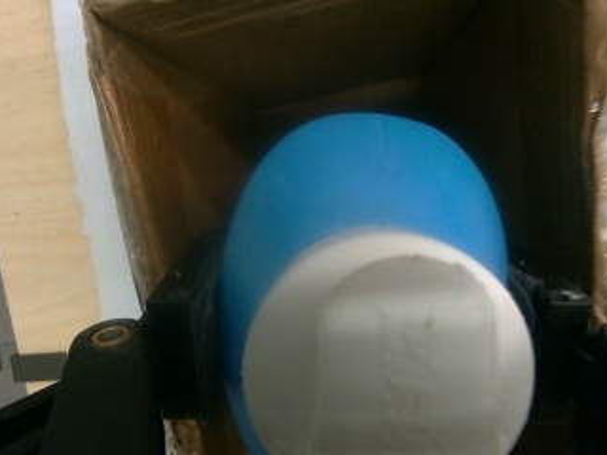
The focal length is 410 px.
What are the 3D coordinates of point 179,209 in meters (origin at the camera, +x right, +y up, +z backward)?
(-0.027, 0.004, -0.090)

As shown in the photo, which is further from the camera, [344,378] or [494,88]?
[494,88]

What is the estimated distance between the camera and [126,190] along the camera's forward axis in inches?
3.54

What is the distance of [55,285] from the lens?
295 millimetres

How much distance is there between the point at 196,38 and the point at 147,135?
0.092 ft

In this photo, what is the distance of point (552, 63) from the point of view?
0.284 feet

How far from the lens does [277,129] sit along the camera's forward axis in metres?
0.229

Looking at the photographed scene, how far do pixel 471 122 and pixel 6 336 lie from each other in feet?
4.229

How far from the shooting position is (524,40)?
0.097 metres

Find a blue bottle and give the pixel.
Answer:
(361,209)

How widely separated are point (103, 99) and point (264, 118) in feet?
0.480

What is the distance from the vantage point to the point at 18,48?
10.95 inches

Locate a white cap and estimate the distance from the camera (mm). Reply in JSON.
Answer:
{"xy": [389, 361], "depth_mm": 56}

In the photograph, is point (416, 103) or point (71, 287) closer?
point (416, 103)

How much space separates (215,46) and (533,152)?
8.6 centimetres

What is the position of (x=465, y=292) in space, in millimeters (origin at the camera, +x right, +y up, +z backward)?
(23, -9, -57)

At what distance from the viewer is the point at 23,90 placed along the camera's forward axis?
0.281 meters

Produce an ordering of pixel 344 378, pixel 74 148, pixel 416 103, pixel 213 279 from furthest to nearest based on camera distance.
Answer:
pixel 74 148 → pixel 416 103 → pixel 213 279 → pixel 344 378

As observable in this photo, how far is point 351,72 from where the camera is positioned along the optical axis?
0.182 meters
